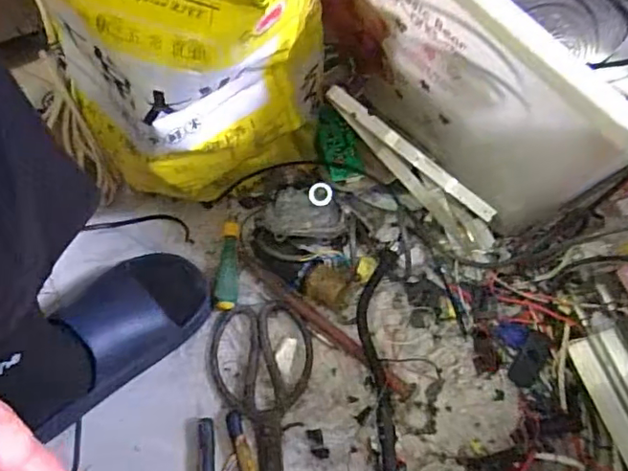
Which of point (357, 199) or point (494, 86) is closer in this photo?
point (494, 86)

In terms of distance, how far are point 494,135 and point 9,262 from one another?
418 millimetres

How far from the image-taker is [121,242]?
2.140 feet

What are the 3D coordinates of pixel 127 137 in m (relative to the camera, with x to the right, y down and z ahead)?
(-0.168, -0.088, 0.487)

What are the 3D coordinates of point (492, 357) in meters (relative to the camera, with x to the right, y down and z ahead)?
(0.196, 0.134, 0.595)

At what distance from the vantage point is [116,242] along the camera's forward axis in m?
0.652

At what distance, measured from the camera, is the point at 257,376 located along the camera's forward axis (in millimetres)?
596

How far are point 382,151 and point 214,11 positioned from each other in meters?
0.273

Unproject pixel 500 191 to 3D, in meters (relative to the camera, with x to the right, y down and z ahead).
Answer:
(0.196, -0.046, 0.570)

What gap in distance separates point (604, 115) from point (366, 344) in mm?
346

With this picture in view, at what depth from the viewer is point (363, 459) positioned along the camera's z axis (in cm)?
56.5

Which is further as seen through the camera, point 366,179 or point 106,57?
point 366,179

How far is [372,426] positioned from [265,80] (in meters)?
0.370

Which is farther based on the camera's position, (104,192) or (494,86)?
(104,192)

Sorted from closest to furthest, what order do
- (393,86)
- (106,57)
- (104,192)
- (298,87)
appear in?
(106,57), (298,87), (393,86), (104,192)

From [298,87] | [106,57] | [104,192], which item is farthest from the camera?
[104,192]

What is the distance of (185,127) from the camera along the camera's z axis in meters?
0.455

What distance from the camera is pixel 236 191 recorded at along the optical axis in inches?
25.71

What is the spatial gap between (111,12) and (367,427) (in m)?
0.455

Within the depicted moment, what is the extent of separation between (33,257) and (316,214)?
0.958 ft

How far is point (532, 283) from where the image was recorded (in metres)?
0.611

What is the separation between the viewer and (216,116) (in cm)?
47.4

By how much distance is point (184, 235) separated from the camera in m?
0.650
